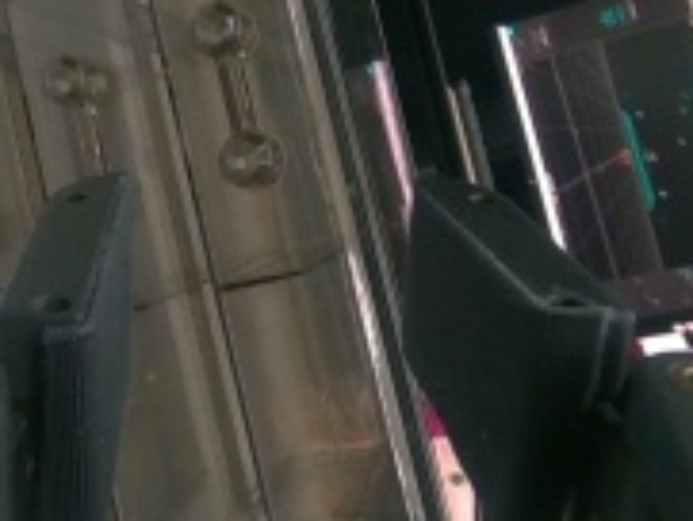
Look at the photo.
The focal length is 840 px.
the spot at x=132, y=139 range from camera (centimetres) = 17
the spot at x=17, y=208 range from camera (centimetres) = 17
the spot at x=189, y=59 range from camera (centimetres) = 16
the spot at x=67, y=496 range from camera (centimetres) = 7
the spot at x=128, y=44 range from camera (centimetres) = 17
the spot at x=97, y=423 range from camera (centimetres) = 7
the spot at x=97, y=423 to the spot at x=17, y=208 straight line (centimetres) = 12
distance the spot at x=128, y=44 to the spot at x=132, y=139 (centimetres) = 2
